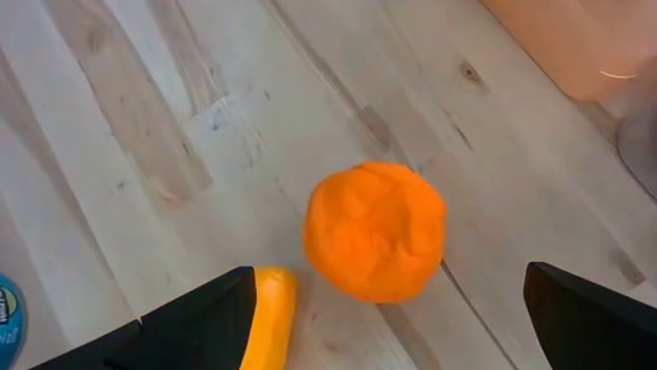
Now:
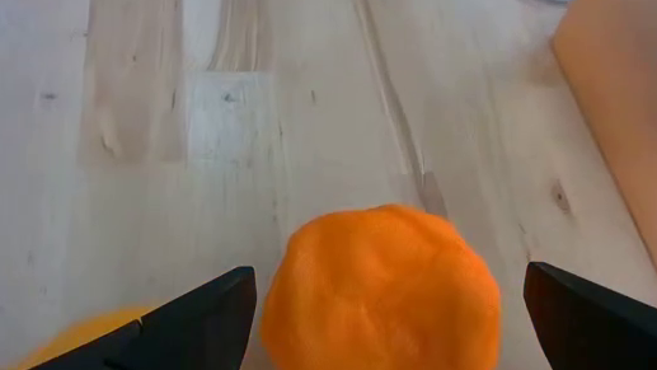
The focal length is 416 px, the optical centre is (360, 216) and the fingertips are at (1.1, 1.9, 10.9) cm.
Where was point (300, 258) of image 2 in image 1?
[314, 212]
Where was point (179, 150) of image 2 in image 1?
[207, 177]
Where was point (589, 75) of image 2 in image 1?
out of view
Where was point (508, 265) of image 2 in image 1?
[445, 143]
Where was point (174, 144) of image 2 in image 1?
[202, 175]
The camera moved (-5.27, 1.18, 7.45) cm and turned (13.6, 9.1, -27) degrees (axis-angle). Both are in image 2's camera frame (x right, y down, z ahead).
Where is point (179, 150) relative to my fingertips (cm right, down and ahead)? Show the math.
Same point in image 1: (207, 177)
Lens distortion: small
With the camera's turn undone = (207, 177) rotated by (-13.6, -9.1, 27) degrees = (146, 188)
Parallax in y = 188 - 150 = 38 px
Pixels from centre = 188 - 216 = -28 px
Depth = (focal length * move down - pixels from centre * move ahead) / parallax = (416 * 1.18 - (-28) * 7.45) / 38 = (490.88 - (-208.6)) / 38 = 699.48 / 38 = 18.4 cm
Right of the camera = (x - centre x) * depth / focal length = (179 - 360) * 18.4 / 416 = -8.0 cm
Down from the camera = (y - centre y) * depth / focal length = (150 - 216) * 18.4 / 416 = -2.9 cm
From the fingertips = (right, down, depth) - fingertips = (-8.0, -2.9, 18.4) - (1.1, 1.9, 10.9) = (-9.1, -4.8, 7.5) cm
Between the fingers? no
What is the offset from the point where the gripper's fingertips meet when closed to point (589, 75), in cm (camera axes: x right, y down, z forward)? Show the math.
Same point in image 1: out of view, so can't triangulate
Depth by eye ~ 21.8 cm
Right of the camera = (x - centre x) * depth / focal length = (589 - 360) * 21.8 / 416 = 12.0 cm
Down from the camera = (y - centre y) * depth / focal length = (75 - 216) * 21.8 / 416 = -7.4 cm
From the fingertips = (right, down, depth) - fingertips = (12.0, -7.4, 21.8) - (1.1, 1.9, 10.9) = (10.9, -9.3, 10.9) cm
Between the fingers? no
